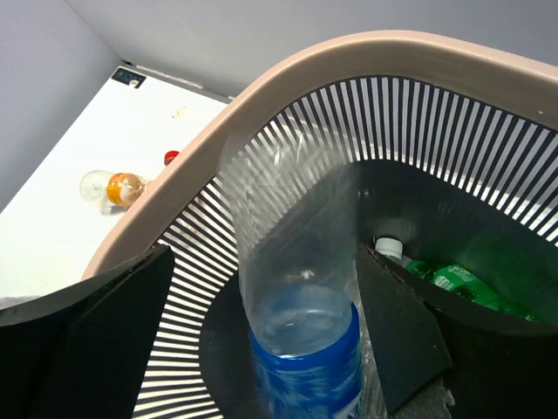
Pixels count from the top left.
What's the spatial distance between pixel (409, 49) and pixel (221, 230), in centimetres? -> Around 15.8 centimetres, point to point.
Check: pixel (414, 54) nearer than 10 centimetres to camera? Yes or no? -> No.
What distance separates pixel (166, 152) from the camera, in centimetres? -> Around 57.3 centimetres.
